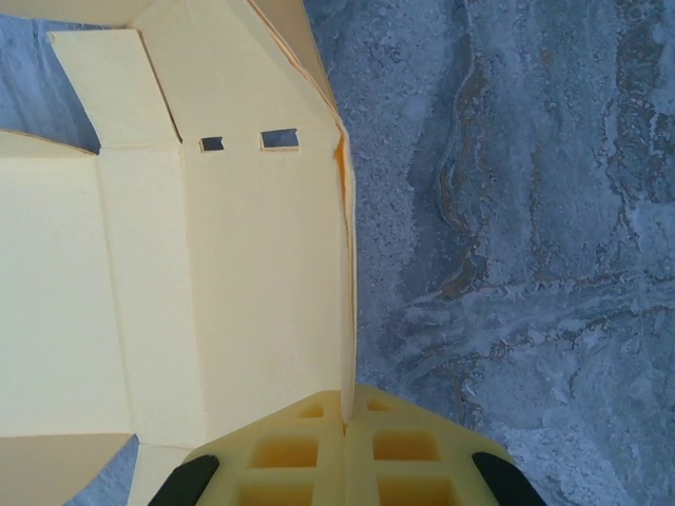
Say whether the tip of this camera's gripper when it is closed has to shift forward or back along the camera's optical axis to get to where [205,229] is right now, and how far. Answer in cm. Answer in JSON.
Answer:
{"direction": "forward", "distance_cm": 8.2}

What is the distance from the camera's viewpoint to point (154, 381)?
0.198 metres

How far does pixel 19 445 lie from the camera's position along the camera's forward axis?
200 millimetres

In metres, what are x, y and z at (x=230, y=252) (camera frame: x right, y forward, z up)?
(-0.046, 0.175, 0.000)

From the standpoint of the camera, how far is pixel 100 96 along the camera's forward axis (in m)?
0.162

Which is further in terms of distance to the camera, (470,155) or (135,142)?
(470,155)

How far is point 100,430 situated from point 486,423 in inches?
8.36

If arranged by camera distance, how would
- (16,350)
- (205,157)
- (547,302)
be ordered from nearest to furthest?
1. (205,157)
2. (16,350)
3. (547,302)

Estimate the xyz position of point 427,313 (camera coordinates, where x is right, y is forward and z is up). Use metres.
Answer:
(0.049, 0.227, -0.033)

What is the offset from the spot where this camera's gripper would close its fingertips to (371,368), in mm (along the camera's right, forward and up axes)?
(17, 135, -28)

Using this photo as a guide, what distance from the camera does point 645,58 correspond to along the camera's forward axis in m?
0.217

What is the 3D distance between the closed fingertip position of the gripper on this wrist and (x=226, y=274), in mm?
102

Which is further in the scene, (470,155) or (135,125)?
(470,155)

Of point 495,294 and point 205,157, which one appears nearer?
point 205,157

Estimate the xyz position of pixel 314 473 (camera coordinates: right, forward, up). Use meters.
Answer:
(-0.003, 0.059, -0.032)

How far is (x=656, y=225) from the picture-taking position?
0.236 m

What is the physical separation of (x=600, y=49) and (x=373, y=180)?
138 mm

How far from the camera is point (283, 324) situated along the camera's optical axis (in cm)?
17.8

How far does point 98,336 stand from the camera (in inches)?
7.61

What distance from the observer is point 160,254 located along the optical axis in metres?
0.183

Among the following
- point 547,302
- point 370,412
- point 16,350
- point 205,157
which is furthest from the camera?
point 547,302

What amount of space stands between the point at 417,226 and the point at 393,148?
42 mm

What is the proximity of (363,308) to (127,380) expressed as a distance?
0.122m

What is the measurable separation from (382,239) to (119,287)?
0.422 feet

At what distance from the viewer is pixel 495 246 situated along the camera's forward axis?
22.5 cm

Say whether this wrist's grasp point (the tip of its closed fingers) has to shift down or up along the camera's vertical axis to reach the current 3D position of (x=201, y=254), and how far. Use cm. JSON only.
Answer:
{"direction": "up", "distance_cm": 3.5}

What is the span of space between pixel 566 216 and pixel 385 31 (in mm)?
139
